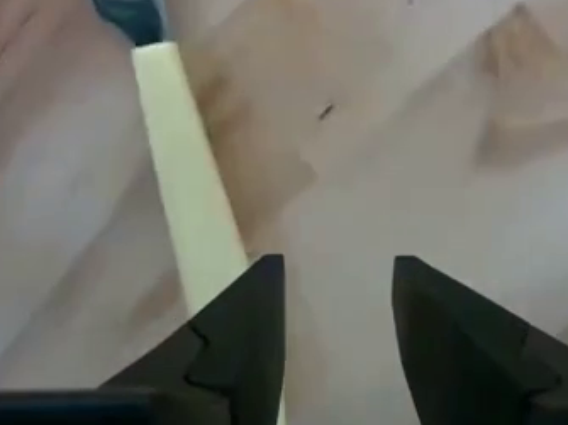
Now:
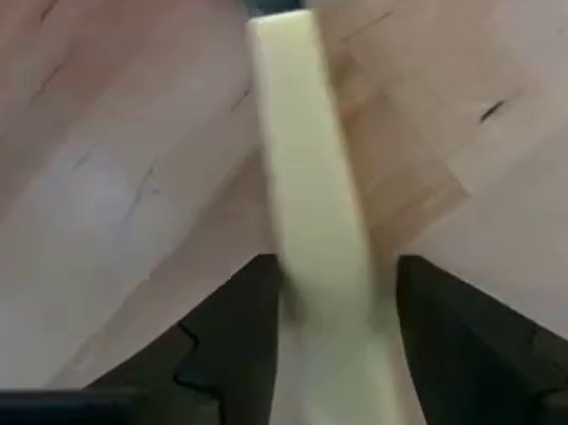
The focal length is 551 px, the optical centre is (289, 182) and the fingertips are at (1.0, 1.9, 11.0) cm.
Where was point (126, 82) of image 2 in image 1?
[57, 103]
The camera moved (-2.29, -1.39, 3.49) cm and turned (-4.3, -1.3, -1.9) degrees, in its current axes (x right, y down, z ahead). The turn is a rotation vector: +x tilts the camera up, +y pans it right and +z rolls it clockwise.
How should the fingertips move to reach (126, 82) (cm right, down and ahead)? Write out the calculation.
In image 1: (57, 103)
Lens distortion: small
With the camera's turn undone = (57, 103) rotated by (4.3, 1.3, 1.9) degrees = (72, 54)
Shift in x = 72 − 126 = -54 px
Pixels from centre = 72 − 289 = -217 px
Depth = (focal length × move right − pixels from centre × move ahead) / shift = (551 × (-2.29) − (-217) × 3.49) / (-54) = (-1261.79 − (-757.33)) / (-54) = -504.46 / (-54) = 9.3 cm
Right of the camera = (x − centre x) × depth / focal length = (126 − 289) × 9.3 / 551 = -2.8 cm
Down from the camera = (y − centre y) × depth / focal length = (82 − 182) × 9.3 / 551 = -1.7 cm
Offset = (right, down, depth) − fingertips = (-2.8, -1.7, 9.3) − (1.0, 1.9, 11.0) = (-3.8, -3.6, -1.7) cm
Between the fingers? no
